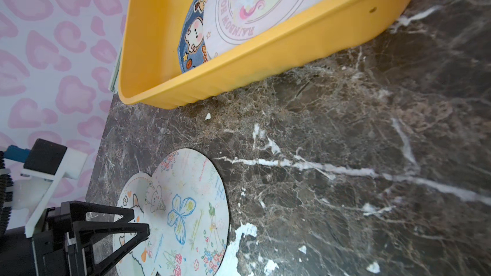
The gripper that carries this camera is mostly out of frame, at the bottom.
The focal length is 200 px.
Operator: How far is the yellow storage box near (347, 19) from the end effector fingertips in centimetres?
Robot: About 14.8cm straight-line.
Operator: what's the in-plane offset to the blue coaster near (192, 52) from the tool tip's line
Report lengths in centimetres.
Robot: You'd go 8.4cm to the left and 8.6cm up.
Operator: Is the blue coaster near (192, 52) still farther away than 18cm along the line the tool tip is pointing? Write 1 for yes and 0 for no.
Robot: 1
